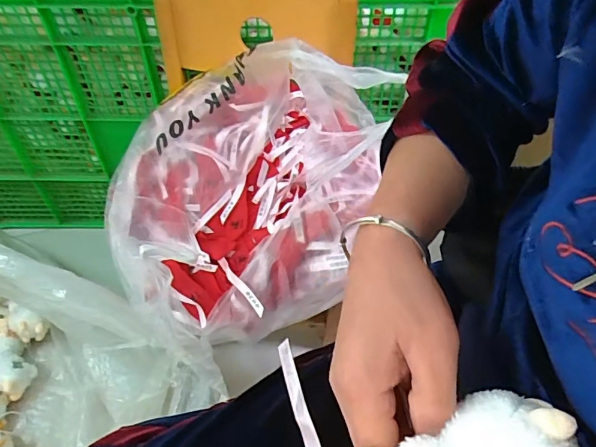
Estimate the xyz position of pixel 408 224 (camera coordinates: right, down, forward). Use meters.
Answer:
(0.070, 0.001, 0.283)

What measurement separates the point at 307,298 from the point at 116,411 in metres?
0.391

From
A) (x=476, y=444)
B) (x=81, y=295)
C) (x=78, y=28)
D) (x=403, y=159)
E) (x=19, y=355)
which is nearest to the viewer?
(x=476, y=444)

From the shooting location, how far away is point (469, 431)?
21.6 cm

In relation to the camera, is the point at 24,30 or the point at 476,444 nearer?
the point at 476,444

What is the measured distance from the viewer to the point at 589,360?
21.9 centimetres

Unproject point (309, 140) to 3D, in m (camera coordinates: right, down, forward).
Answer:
(0.015, -0.110, 0.599)

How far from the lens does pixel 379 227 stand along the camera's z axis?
28.0 centimetres

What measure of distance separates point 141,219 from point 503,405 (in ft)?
1.686

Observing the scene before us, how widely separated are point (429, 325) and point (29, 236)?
101.1 centimetres

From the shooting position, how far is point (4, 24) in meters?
0.682

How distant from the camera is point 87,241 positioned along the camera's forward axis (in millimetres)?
994

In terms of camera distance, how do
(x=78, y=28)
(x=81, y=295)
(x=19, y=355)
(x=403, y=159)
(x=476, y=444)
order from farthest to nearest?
1. (x=19, y=355)
2. (x=78, y=28)
3. (x=81, y=295)
4. (x=403, y=159)
5. (x=476, y=444)

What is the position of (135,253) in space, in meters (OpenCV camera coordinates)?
(-0.210, 0.039, 0.582)

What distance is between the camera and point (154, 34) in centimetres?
70.6

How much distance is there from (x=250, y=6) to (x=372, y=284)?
1.722 feet

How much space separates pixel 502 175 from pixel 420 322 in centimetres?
17.6

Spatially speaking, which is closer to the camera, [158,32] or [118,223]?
[118,223]

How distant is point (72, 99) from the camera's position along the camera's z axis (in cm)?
78.1

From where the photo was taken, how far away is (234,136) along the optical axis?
0.636m

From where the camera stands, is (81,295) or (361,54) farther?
(361,54)

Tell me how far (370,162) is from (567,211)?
0.373 meters

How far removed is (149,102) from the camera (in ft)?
2.599
